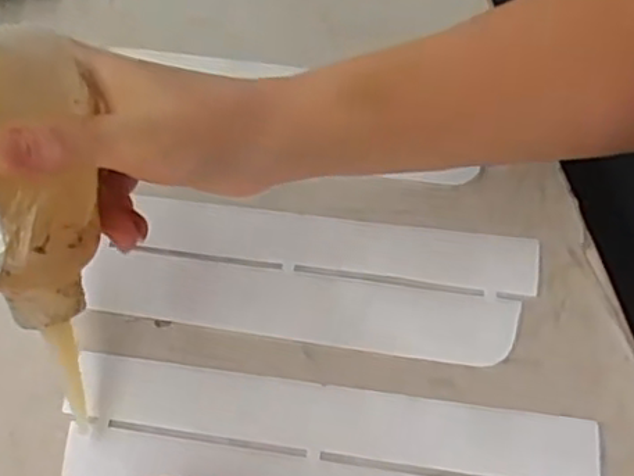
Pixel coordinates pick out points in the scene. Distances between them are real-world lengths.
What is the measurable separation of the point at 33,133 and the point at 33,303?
0.069m

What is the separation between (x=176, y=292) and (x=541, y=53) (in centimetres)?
19.6

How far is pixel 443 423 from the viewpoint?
1.095 ft

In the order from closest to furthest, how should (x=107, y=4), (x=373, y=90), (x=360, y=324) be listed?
(x=373, y=90) → (x=360, y=324) → (x=107, y=4)

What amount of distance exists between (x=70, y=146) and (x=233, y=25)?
224 mm

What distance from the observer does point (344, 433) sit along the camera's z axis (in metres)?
0.333

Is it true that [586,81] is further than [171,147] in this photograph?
Yes

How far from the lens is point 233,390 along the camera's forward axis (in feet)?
1.133

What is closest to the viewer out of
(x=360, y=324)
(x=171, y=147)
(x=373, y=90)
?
(x=171, y=147)

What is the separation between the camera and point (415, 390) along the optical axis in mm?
343

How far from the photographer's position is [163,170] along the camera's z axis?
0.970ft

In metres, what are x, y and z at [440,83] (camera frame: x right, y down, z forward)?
(0.051, -0.064, 0.330)

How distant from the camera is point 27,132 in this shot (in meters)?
0.270

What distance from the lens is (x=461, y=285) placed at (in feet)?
1.212

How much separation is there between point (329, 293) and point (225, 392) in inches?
2.69

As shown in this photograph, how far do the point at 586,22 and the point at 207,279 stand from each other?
20.4 cm

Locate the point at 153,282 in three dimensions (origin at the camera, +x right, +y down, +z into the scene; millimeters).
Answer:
(-80, 22, 375)

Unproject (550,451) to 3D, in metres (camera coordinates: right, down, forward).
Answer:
(0.097, 0.089, 0.324)

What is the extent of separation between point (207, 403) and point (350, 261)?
9.7 cm

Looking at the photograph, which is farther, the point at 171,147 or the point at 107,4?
the point at 107,4

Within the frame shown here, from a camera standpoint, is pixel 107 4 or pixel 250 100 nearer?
pixel 250 100

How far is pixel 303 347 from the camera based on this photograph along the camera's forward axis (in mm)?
355

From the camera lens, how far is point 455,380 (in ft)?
1.131
